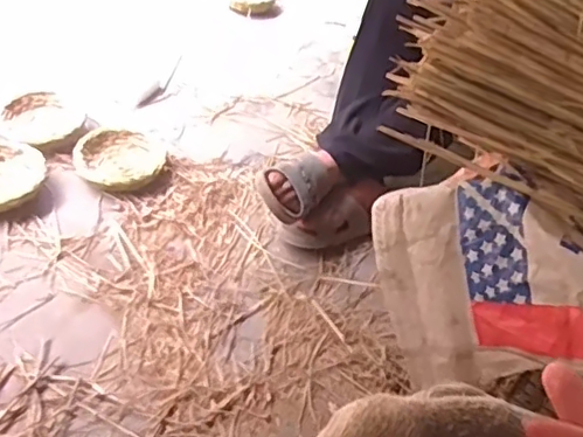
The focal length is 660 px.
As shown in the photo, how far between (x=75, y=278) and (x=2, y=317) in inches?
5.41

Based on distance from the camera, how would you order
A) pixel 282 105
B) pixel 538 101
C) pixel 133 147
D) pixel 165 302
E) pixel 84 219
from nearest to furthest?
pixel 538 101
pixel 165 302
pixel 84 219
pixel 133 147
pixel 282 105

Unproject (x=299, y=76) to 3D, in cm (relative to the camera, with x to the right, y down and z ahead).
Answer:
(2.2, -38.8, 181.0)

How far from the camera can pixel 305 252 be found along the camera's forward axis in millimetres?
1307

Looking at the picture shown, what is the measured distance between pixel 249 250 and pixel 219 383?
308 millimetres

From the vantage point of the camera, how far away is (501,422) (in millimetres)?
252

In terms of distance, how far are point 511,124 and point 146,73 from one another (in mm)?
1204

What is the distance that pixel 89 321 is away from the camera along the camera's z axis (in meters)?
1.12

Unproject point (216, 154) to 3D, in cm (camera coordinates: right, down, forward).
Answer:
(-17.1, -14.6, 151.2)

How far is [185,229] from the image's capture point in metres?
1.30

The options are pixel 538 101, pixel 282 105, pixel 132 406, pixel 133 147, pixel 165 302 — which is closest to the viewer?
pixel 538 101

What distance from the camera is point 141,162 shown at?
138.4cm

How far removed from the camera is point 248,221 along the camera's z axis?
4.413 feet

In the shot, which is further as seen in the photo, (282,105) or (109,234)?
(282,105)

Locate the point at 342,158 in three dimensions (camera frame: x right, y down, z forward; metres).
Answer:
(0.098, -0.115, 1.271)

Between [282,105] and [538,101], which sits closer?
[538,101]

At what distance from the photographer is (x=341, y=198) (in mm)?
1291

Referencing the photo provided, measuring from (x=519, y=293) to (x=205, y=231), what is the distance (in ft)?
2.53

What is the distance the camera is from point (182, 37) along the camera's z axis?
74.41 inches

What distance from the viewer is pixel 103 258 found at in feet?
4.01

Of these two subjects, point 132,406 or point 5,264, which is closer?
point 132,406

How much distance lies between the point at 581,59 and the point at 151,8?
62.79 inches

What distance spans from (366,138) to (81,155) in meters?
0.59
